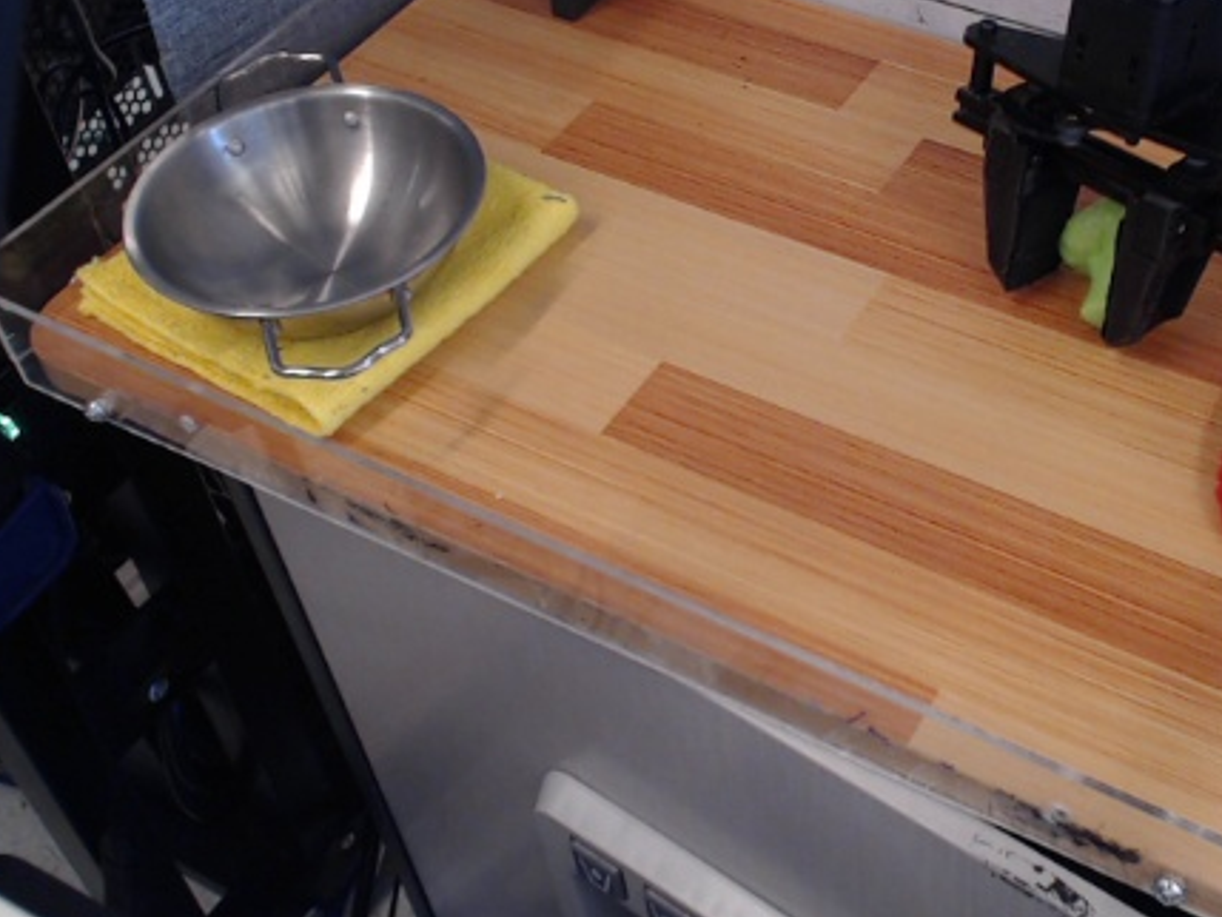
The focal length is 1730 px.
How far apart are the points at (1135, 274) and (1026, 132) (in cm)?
4.9
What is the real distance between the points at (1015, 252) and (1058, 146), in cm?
3.4
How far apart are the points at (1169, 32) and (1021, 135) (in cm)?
5.5
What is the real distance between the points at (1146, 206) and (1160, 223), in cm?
0.6
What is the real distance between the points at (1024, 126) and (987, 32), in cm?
2.9
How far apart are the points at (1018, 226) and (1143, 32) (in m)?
0.075
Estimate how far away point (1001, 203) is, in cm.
47.8
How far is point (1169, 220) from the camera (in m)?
0.438
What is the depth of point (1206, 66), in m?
0.447
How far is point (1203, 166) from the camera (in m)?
0.444
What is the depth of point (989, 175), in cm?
47.6
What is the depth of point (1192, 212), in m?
0.439
